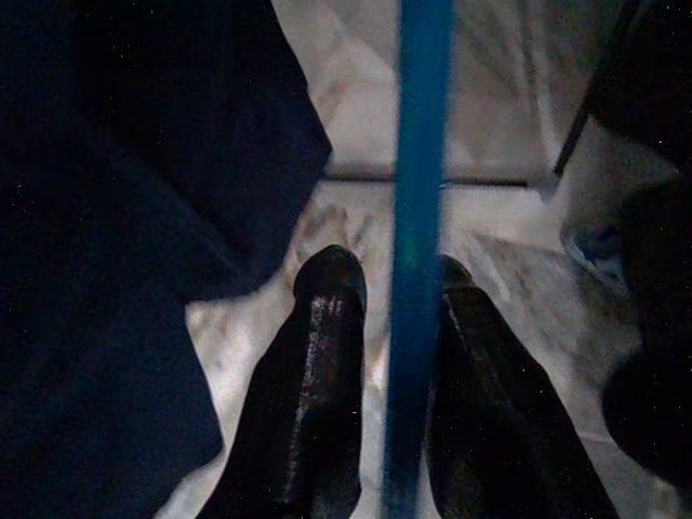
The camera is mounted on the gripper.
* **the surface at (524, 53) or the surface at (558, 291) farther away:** The surface at (524, 53)
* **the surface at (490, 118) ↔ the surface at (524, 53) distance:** 0.162 m
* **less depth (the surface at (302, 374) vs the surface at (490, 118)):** The surface at (302, 374)
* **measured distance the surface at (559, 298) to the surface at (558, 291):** 0.013 m
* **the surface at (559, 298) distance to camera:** 0.756 m
